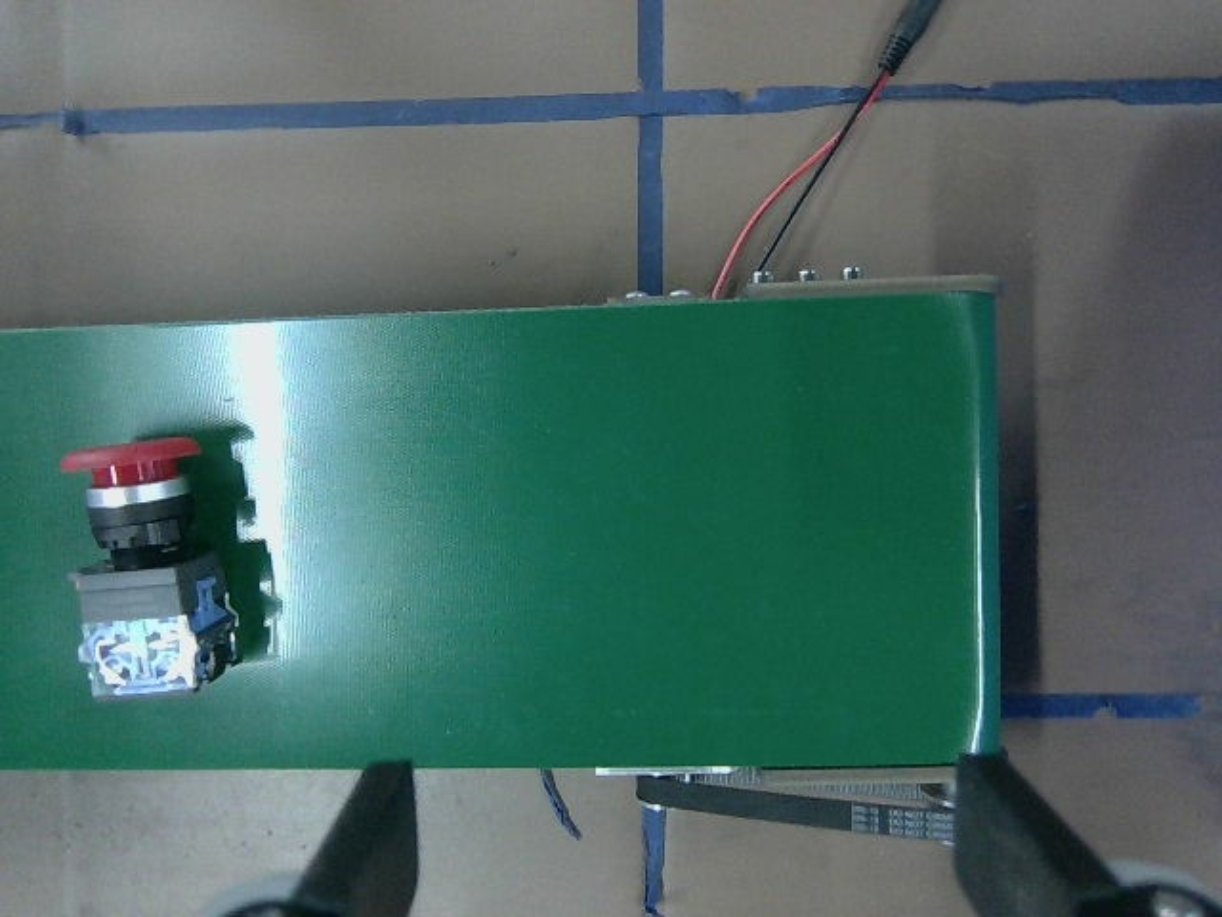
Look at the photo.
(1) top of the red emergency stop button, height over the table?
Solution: 86 mm
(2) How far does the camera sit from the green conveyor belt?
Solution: 287 mm
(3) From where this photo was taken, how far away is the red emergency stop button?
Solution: 282 mm
